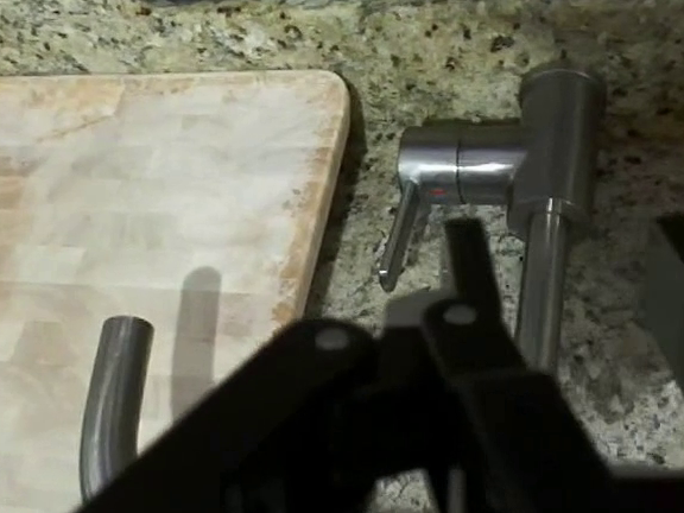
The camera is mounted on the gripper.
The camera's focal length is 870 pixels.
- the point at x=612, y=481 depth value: 0.086 m
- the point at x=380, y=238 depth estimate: 0.574 m
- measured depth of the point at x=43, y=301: 0.540 m
